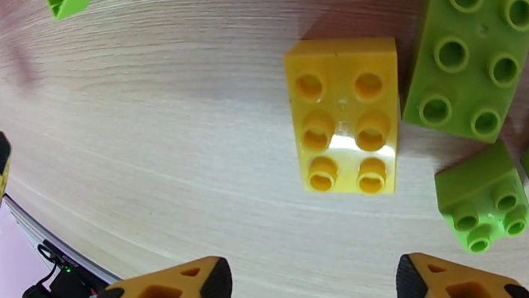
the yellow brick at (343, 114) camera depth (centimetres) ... 9
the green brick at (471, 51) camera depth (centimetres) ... 7
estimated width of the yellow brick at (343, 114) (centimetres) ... 3
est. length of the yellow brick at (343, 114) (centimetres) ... 5
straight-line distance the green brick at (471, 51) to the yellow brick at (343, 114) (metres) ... 0.04
